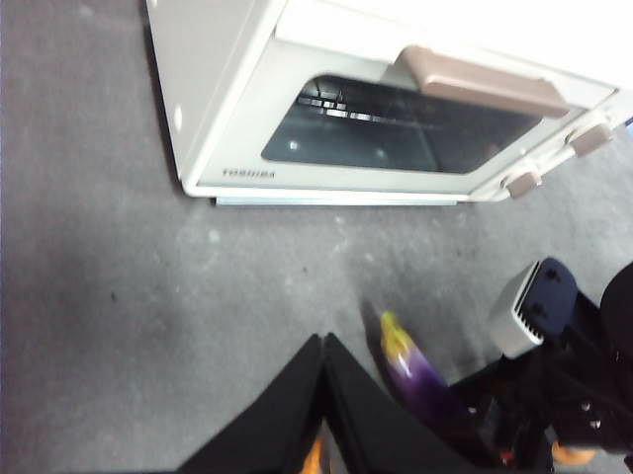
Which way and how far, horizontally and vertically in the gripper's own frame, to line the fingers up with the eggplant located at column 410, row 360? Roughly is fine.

The alignment correction needed for the eggplant located at column 410, row 360 in gripper coordinates is 6 cm to the right and 13 cm down.

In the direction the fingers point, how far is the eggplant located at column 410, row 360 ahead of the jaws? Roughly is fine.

Along where the gripper points, the separation between its tips and the eggplant located at column 410, row 360 is 17 cm.

